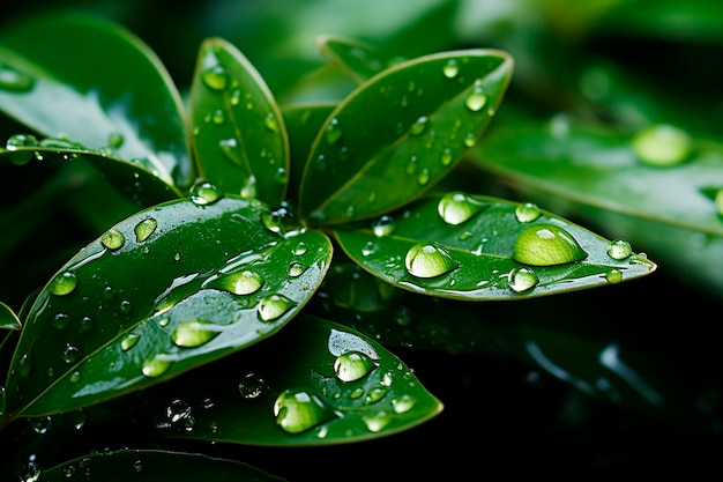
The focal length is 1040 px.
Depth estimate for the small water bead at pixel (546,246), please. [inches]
4.4in
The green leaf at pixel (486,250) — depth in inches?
4.6in
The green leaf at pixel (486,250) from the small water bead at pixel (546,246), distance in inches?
0.3in
